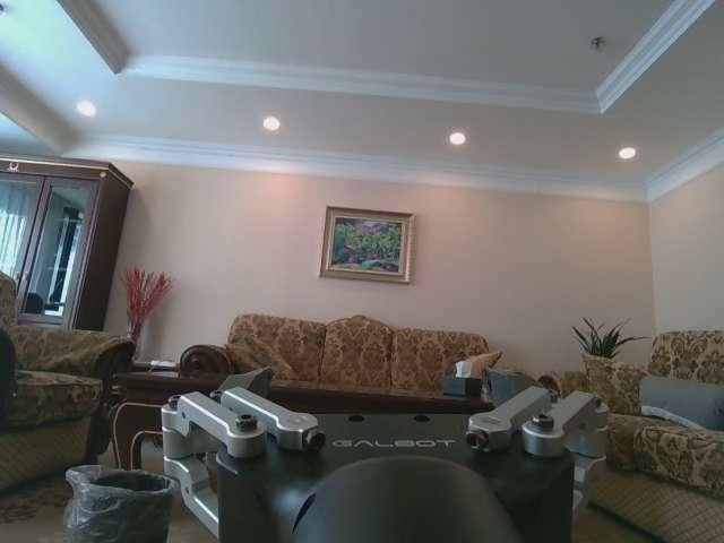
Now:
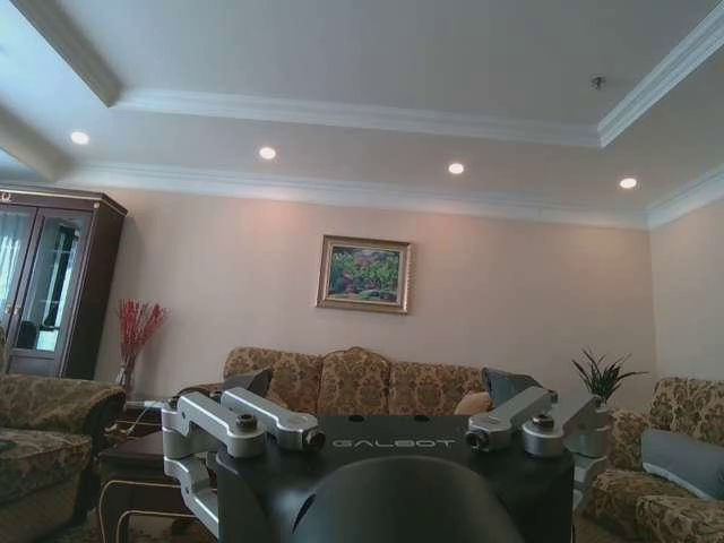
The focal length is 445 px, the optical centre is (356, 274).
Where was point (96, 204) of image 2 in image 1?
[103, 173]
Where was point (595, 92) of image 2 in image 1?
[594, 53]
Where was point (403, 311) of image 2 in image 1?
[405, 281]
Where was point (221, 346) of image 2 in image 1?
[225, 315]
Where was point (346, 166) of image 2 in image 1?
[349, 138]
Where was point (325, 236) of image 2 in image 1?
[328, 208]
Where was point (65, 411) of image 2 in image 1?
[76, 355]
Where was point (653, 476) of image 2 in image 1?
[651, 417]
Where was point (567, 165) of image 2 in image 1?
[567, 134]
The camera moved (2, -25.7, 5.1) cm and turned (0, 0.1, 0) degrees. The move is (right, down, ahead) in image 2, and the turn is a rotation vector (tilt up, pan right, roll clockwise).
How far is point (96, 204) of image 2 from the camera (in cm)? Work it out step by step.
Same point in image 1: (103, 173)
Lens distortion: small
With the camera's turn undone = (103, 173) rotated by (0, -0.1, 0) degrees = (102, 173)
Parallax in y = 173 - 204 = -31 px
Pixels from centre = 173 - 274 = -101 px
Depth = (focal length · move down - pixels from centre · move ahead) / parallax = (445 · (-25.7) - (-101) · 5.1) / (-31) = (-11436.5 - (-515.1)) / (-31) = -10921.4 / (-31) = 352.3 cm
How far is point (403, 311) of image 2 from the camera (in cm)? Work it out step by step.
Same point in image 1: (405, 281)
Lens distortion: small
With the camera's turn undone = (405, 281) rotated by (0, -0.1, 0) degrees = (404, 281)
Parallax in y = 281 - 311 = -30 px
Pixels from centre = 281 - 274 = 7 px
Depth = (focal length · move down - pixels from centre · move ahead) / parallax = (445 · (-25.7) - 7 · 5.1) / (-30) = (-11436.5 - 35.7) / (-30) = -11472.2 / (-30) = 382.4 cm
